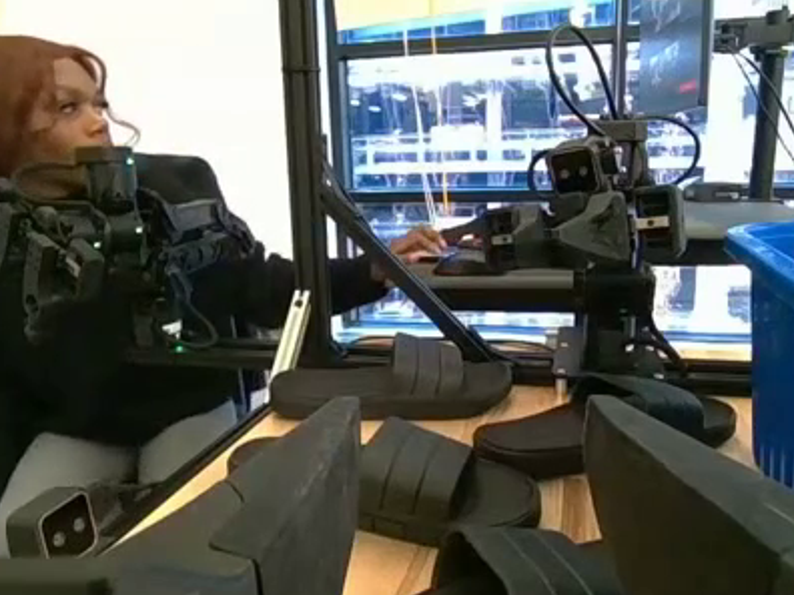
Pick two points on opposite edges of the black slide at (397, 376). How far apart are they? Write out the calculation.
Physical span ≈ 25.7 cm
Edge pixels: (279, 376), (510, 376)
Span in pixels = 510 - 279 = 231 px
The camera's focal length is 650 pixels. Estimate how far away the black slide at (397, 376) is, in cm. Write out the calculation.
Depth = focal length · physical span / span in pixels = 650 · 25.7 / 231 = 72.3 cm
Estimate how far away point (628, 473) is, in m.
0.09
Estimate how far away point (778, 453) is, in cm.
45.2
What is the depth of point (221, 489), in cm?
7.3
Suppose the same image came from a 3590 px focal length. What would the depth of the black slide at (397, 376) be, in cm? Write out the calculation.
Depth = focal length · physical span / span in pixels = 3590 · 25.7 / 231 = 399.4 cm
